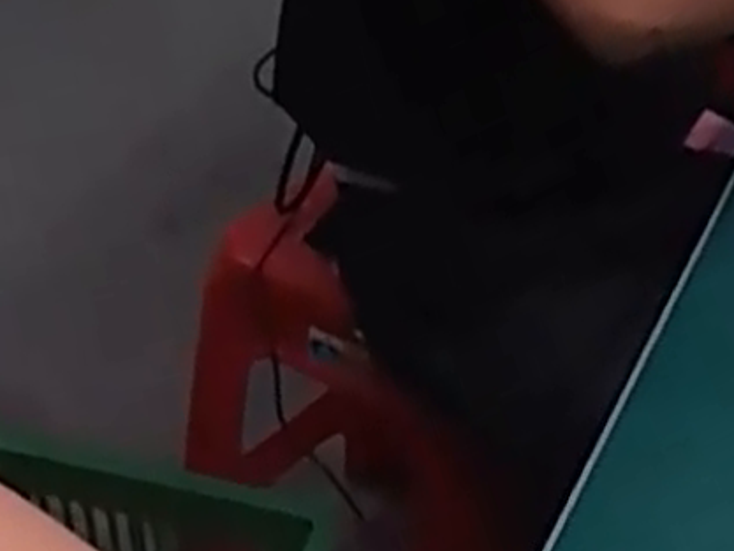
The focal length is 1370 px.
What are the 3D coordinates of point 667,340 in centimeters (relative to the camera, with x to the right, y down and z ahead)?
(13.5, 2.9, 61.3)

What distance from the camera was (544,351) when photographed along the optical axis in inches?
37.66

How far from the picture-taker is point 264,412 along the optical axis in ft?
4.494

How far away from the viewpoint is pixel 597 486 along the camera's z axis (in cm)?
54.9

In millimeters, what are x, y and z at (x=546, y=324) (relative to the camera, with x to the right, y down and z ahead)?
(123, 33, 938)

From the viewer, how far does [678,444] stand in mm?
556

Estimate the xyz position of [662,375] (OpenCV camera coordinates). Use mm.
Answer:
(128, 43, 594)

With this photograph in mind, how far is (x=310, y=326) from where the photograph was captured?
1133 mm

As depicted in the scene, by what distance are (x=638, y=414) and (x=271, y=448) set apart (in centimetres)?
86.1

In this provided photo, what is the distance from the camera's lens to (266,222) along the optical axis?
113.7 cm

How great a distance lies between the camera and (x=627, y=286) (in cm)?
92.4

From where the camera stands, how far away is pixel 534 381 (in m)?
0.982

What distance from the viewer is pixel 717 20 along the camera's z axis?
0.623m
